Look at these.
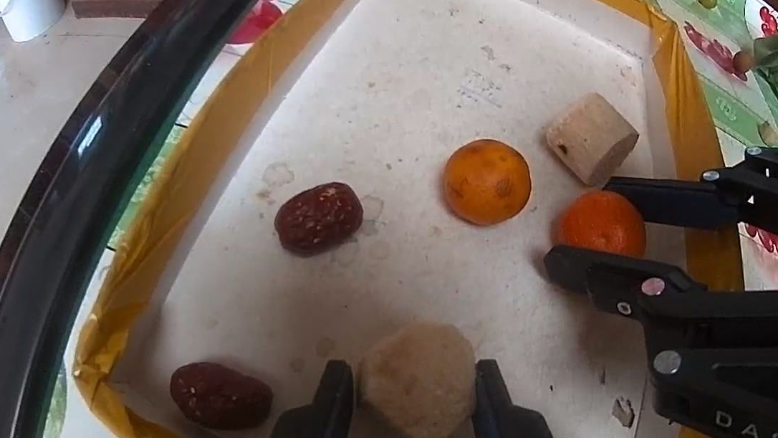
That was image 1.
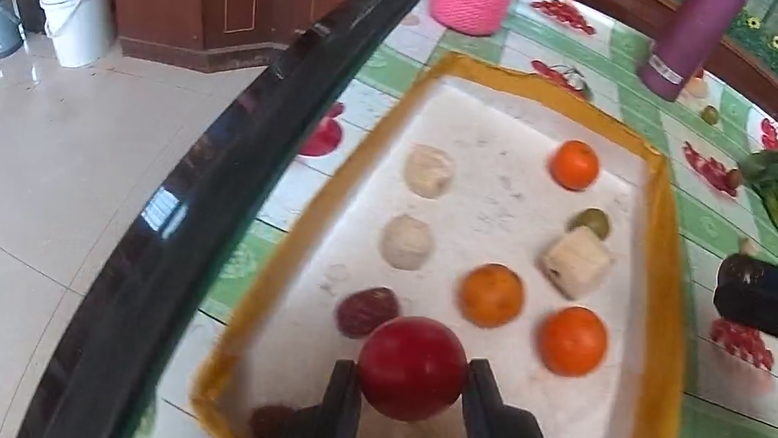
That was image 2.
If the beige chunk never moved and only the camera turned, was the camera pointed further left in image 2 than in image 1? yes
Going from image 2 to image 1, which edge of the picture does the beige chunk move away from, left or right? right
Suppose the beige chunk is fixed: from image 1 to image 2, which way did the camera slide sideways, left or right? left
